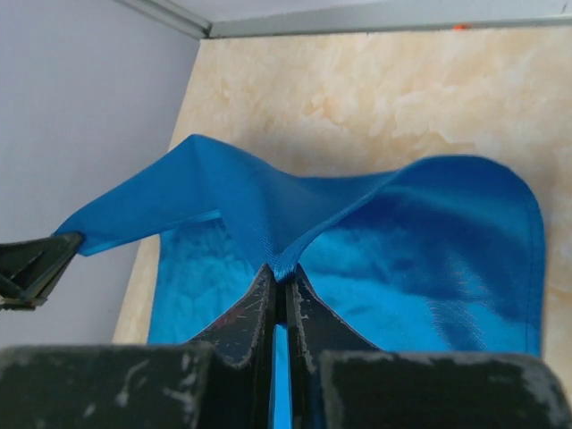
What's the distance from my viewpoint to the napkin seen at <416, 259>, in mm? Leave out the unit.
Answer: 231
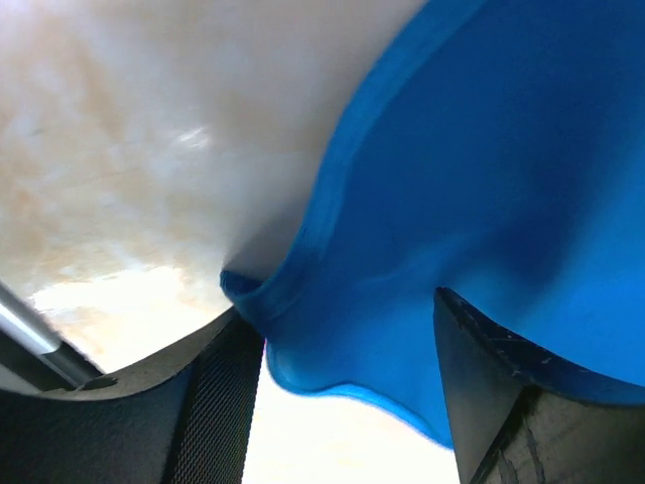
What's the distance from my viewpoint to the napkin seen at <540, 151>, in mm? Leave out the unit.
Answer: 107
